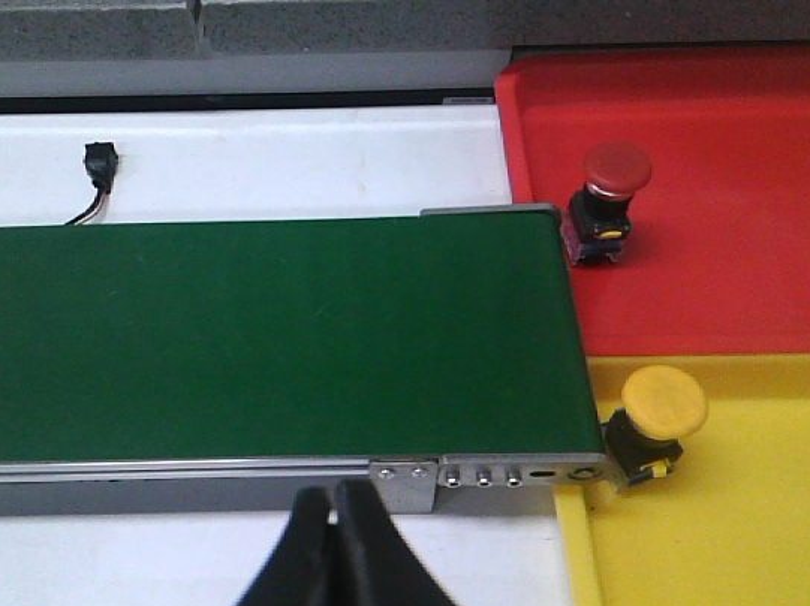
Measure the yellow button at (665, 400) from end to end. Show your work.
Actual size ≈ 3.6 cm
Endpoints: (628, 413), (702, 389)
Apparent size = √((702 − 628)² + (413 − 389)²) = 78 px
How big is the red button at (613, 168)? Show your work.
Actual size ≈ 3.6 cm
Endpoints: (584, 168), (650, 168)
Apparent size = 650 − 584 = 66 px
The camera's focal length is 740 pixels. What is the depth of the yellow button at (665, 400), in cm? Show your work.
Depth = focal length × actual size / apparent size = 740 × 3.6 / 78 = 34.2 cm
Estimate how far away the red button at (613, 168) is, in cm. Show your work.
Depth = focal length × actual size / apparent size = 740 × 3.6 / 66 = 40.4 cm
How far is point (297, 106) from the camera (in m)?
0.579
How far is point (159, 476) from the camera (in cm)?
35.5
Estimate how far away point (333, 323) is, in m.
0.386
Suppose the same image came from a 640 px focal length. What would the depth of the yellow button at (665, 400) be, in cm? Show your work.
Depth = focal length × actual size / apparent size = 640 × 3.6 / 78 = 29.5 cm
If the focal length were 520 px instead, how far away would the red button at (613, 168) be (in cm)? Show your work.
Depth = focal length × actual size / apparent size = 520 × 3.6 / 66 = 28.4 cm
